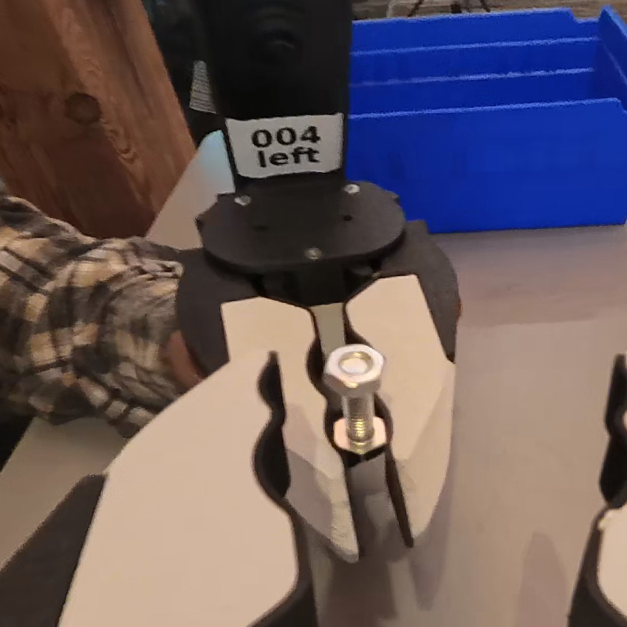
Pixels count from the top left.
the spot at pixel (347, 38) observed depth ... 7.8 in
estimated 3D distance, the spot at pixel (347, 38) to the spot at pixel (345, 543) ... 5.9 in
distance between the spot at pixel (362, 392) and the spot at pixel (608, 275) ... 13.1 in
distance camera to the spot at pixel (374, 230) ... 8.7 in
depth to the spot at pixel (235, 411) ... 4.2 in
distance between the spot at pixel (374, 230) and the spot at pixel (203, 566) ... 6.3 in
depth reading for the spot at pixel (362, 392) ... 5.7 in
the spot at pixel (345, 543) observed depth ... 5.8 in
